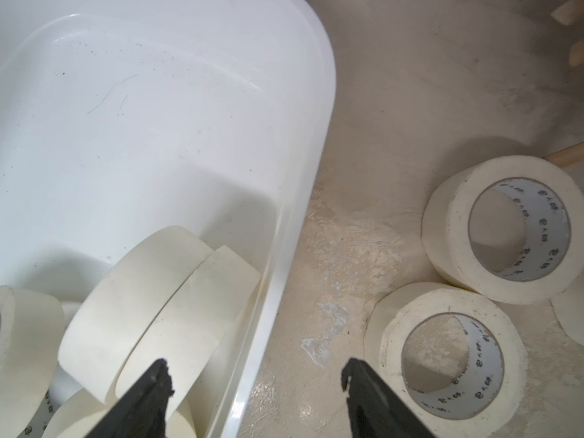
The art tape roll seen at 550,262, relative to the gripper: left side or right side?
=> right
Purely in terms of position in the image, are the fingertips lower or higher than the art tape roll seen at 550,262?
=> lower
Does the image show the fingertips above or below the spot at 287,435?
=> above
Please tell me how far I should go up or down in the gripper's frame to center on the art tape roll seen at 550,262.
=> 0.032 m down
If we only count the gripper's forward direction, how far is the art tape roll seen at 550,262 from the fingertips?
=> 0.121 m
